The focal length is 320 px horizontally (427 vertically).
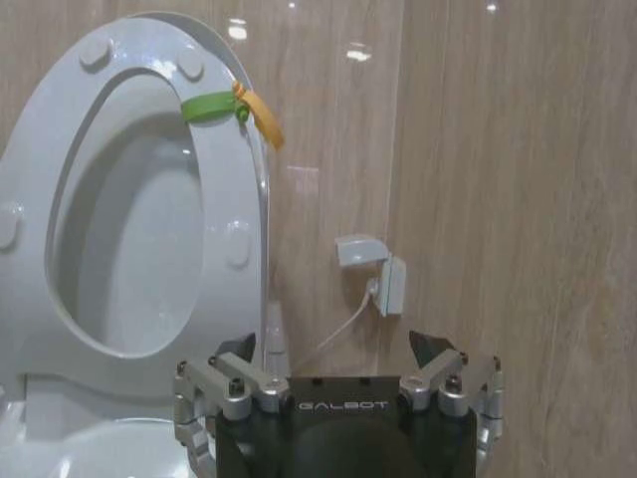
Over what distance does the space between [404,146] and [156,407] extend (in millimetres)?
674

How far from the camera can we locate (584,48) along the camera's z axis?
13.25 inches

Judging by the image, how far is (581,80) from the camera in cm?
33.8

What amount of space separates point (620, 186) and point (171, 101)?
0.576 m

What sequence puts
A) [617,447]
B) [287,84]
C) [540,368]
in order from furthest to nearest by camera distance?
[287,84] → [540,368] → [617,447]

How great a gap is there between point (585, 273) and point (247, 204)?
389 millimetres

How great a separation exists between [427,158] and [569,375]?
453 millimetres

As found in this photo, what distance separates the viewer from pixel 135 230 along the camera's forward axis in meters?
0.523

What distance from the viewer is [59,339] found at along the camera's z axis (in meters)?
0.432

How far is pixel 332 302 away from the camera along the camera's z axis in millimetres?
851

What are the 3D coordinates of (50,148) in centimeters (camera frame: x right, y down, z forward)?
(-36.9, -10.0, 43.5)

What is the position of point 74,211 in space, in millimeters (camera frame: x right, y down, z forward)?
(-350, -38, 452)

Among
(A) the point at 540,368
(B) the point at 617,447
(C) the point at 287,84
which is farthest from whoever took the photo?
(C) the point at 287,84

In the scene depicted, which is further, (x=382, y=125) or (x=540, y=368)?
(x=382, y=125)

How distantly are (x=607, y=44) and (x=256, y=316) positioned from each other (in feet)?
1.427

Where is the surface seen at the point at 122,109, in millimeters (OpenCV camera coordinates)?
(-299, -155, 481)

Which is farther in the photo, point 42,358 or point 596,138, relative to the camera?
point 42,358

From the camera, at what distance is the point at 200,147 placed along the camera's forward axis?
1.480 ft

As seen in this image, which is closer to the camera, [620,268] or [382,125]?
[620,268]

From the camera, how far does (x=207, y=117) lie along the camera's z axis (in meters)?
0.457

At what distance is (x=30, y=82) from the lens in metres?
0.762

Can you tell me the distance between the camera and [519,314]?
1.362ft

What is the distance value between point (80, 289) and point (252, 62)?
1.784ft
